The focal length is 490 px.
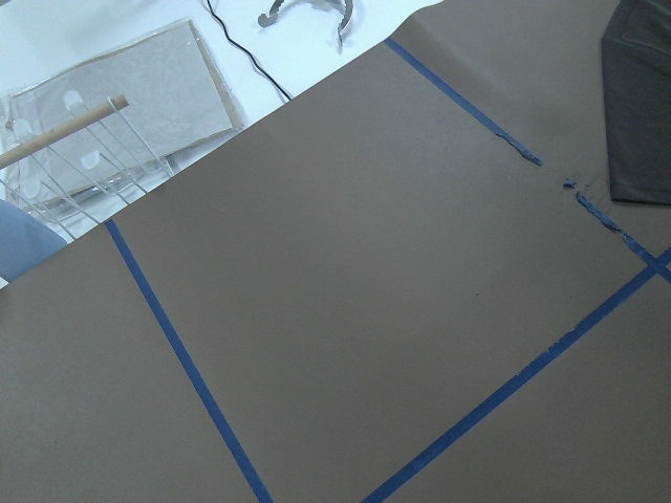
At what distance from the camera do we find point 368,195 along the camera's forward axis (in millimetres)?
519

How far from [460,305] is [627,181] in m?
0.212

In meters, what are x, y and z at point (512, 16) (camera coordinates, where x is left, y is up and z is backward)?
(-0.216, 0.293, -0.598)

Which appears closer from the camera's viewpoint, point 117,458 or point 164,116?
point 117,458

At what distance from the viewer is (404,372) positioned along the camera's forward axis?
0.436m

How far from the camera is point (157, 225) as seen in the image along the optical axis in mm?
541

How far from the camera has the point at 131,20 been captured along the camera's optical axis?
2.820 ft

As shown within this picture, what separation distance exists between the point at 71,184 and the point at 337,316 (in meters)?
0.490

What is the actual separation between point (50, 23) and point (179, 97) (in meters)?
0.366

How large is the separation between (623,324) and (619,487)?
13.4 cm

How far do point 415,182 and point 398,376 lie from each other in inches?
8.05

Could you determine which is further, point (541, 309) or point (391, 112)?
point (391, 112)

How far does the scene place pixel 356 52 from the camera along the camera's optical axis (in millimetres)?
750

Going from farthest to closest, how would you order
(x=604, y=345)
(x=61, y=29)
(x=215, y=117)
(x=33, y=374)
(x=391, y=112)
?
(x=61, y=29)
(x=215, y=117)
(x=391, y=112)
(x=33, y=374)
(x=604, y=345)

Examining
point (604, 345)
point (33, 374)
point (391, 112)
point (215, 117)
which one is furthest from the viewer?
point (215, 117)

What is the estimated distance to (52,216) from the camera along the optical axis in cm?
68.5

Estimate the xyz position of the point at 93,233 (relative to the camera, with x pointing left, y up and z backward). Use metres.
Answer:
(0.273, 0.024, -0.549)

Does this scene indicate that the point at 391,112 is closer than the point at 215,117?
Yes

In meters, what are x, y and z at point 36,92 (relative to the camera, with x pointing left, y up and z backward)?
(0.500, 0.270, -0.810)

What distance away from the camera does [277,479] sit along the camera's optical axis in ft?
1.357

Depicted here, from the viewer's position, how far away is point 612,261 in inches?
17.78

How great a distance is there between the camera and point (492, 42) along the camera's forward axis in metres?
0.585

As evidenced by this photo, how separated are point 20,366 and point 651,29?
783 mm
